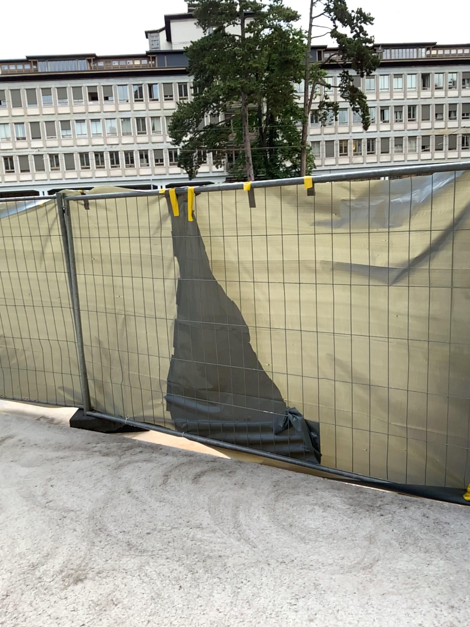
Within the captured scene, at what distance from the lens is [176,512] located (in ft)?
9.25

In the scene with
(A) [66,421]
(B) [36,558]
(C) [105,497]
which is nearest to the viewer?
(B) [36,558]

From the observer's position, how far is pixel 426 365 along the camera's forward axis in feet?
9.67

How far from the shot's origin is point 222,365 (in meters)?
3.70

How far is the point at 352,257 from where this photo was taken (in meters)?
3.04

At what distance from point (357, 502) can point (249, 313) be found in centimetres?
141

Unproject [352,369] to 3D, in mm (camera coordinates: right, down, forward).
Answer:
(734, 366, 3285)

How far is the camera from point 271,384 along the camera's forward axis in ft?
11.8

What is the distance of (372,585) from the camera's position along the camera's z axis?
2.14 metres

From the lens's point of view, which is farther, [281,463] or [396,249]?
[281,463]

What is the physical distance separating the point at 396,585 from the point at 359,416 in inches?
49.4

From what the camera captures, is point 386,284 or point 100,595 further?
point 386,284

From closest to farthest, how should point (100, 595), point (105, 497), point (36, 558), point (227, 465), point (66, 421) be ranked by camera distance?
point (100, 595) → point (36, 558) → point (105, 497) → point (227, 465) → point (66, 421)

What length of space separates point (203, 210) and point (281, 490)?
1827 mm

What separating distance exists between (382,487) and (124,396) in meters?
2.25

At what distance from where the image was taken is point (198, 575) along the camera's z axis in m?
2.28

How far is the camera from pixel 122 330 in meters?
4.36

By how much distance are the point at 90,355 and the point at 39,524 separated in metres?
1.92

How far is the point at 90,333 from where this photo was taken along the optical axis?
456 cm

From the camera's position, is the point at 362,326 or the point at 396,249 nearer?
the point at 396,249

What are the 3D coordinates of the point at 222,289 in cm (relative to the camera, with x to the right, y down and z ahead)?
(-9, -16, 362)

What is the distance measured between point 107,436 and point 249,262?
1.78 meters

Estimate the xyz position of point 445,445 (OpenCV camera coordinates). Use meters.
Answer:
(1.18, 0.76, 2.94)
